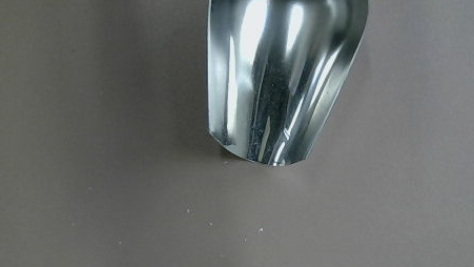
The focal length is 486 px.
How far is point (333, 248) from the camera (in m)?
0.342
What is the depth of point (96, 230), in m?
0.348
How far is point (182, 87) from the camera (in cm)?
33.9
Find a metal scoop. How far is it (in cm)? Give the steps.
Position in the image: (284, 58)
Opposite edges: (207, 54), (355, 54)
Apparent size = 355 − 207 = 148 px
Actual size ≈ 9.2 cm
Depth = focal length × actual size / apparent size = 486 × 9.2 / 148 = 30.2 cm
